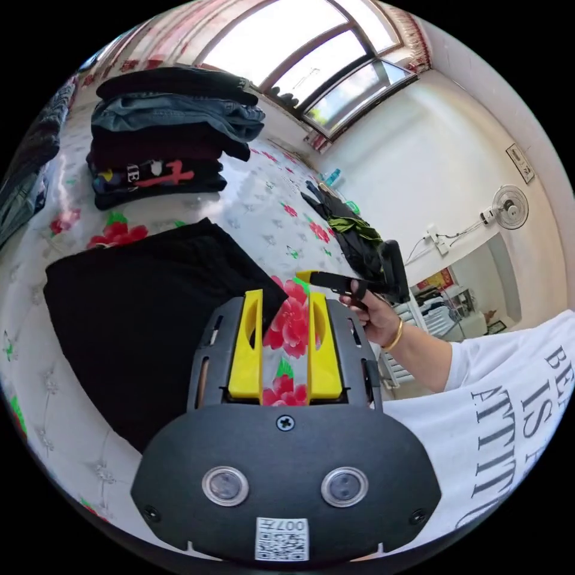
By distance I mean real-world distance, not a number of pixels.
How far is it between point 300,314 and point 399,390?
119.84 inches

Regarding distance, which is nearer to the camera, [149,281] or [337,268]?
[149,281]

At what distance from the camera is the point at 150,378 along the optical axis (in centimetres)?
16.8

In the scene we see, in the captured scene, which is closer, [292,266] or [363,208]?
[292,266]

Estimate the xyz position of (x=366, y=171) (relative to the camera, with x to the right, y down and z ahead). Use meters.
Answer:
(0.943, -1.437, 1.586)

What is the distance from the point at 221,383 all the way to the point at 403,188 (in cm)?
222.0

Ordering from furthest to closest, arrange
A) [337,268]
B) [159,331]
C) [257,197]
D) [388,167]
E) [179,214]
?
[388,167] > [337,268] > [257,197] > [179,214] > [159,331]

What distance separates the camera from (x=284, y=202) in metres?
0.739

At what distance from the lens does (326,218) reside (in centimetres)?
100.6

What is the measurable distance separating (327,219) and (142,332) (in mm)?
1087

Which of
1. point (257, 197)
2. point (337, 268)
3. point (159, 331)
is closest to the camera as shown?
point (159, 331)

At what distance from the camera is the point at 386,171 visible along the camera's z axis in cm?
144.5

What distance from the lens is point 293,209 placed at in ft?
2.483

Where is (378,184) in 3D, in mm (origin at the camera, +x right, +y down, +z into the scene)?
(1056, -1250, 1560)

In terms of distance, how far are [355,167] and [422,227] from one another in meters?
1.069

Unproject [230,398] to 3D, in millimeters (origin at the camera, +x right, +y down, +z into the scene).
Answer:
(-25, 46, 61)

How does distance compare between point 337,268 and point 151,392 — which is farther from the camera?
point 337,268

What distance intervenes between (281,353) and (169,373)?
0.221 metres

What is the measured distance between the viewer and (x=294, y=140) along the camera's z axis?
1547 millimetres

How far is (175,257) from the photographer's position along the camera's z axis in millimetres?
277

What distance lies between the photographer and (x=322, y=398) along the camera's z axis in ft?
0.203

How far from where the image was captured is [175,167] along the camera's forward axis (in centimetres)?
28.2

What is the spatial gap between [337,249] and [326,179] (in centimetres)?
142.4
